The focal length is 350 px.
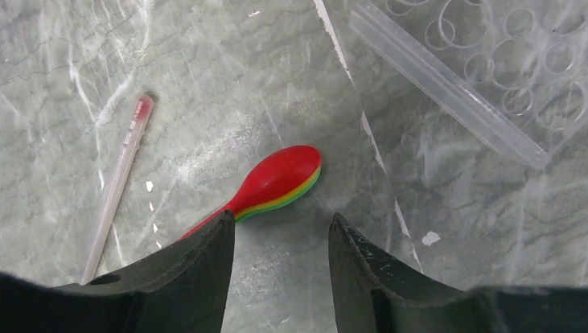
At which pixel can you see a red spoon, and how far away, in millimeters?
[277, 182], 142 millimeters

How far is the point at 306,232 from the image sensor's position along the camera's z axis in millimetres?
155

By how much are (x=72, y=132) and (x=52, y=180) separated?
27mm

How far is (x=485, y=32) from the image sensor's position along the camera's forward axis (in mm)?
128

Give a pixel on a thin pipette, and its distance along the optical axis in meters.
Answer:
(117, 182), 0.160 meters

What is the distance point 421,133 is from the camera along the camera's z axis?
0.140 metres

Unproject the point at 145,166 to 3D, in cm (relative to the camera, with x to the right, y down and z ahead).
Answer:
(-6.8, 0.0, 15.8)

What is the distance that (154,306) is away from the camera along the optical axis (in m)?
0.064

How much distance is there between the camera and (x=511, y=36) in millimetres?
128

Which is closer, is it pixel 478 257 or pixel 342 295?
pixel 342 295

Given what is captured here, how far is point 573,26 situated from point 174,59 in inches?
5.99

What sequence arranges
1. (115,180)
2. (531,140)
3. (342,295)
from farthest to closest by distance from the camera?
(115,180)
(531,140)
(342,295)

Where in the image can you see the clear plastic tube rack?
[511,53]

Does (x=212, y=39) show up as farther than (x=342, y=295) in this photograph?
Yes

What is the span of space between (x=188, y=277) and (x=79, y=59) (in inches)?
4.69

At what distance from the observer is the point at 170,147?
0.506 ft

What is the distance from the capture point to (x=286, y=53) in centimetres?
13.9

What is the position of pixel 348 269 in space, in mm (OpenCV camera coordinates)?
(15, 28, 93)

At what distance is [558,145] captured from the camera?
0.440 ft

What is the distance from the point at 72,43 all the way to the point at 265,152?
0.095m
